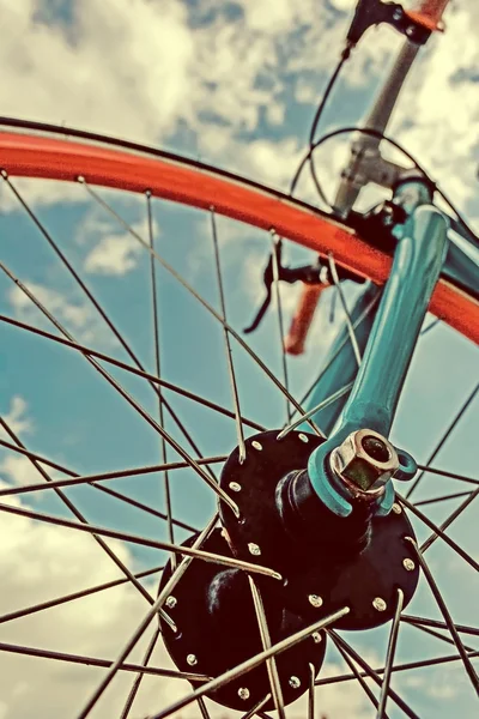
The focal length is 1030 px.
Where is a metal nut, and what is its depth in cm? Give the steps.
Position in the image: (364, 461)
Opposite edges: (333, 451), (394, 471)
Size in pixels = √((394 − 333)² + (471 − 451)²) = 64 px
Actual size ≈ 2.1 cm
Depth = focal length × actual size / size in pixels = 1030 × 2.1 / 64 = 33.8 cm
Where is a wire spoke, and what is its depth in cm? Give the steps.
Position in the image: (157, 370)
Opposite edges: (146, 194), (171, 561)
Size in pixels = √((171 − 146)² + (561 − 194)²) = 368 px
Actual size ≈ 16.4 cm
Depth = focal length × actual size / size in pixels = 1030 × 16.4 / 368 = 45.9 cm
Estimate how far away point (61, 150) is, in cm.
46.5
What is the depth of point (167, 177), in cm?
49.3
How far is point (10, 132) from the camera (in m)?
0.452
